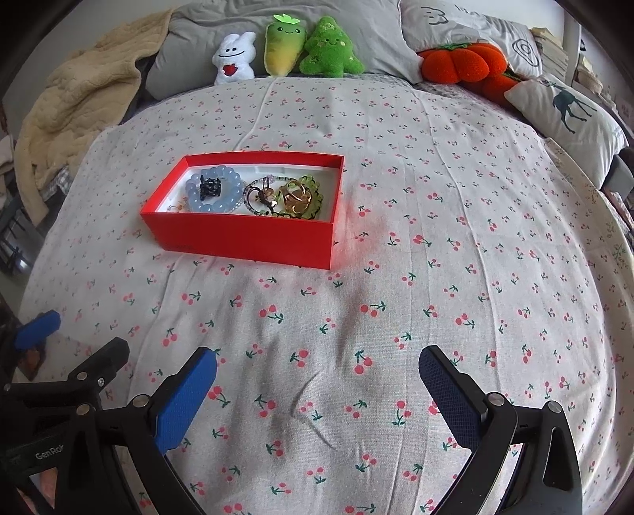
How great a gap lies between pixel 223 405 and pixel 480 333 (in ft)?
0.674

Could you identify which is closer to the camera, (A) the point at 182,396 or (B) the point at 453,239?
(A) the point at 182,396

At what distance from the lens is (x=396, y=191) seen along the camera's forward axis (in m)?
0.253

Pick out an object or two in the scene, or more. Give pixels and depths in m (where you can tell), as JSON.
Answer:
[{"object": "red box", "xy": [254, 205], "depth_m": 0.201}, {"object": "blue bead bracelet", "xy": [215, 190]}, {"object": "cherry sheet", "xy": [396, 277], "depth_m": 0.194}]

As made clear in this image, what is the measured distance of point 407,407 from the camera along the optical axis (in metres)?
0.138

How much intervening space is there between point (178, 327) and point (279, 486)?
14.5 cm

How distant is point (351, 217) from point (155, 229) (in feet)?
0.635

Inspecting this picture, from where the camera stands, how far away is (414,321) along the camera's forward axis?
173 mm

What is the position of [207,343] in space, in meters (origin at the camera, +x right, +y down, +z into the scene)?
(-0.087, 0.051, 0.172)

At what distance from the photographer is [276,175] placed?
0.216 meters

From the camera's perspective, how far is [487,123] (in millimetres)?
317

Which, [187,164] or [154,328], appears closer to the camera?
[154,328]

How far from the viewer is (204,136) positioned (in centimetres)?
33.9

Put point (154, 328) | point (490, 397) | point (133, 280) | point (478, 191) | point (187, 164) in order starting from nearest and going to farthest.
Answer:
point (490, 397) → point (154, 328) → point (133, 280) → point (187, 164) → point (478, 191)

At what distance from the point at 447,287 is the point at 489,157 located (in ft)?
1.004

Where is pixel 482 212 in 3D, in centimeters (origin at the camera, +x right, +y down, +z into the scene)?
(19.5, -7.9, 23.5)

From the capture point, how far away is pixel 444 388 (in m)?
0.078

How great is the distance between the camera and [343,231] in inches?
9.03
